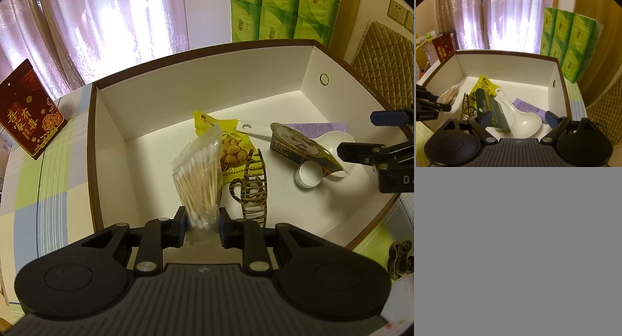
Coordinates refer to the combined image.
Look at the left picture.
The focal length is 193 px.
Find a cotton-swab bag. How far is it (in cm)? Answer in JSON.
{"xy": [198, 178], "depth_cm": 14.8}
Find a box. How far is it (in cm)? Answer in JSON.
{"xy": [181, 85], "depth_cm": 23.5}
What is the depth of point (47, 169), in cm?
26.1
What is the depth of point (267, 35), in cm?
36.7
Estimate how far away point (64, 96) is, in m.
0.370
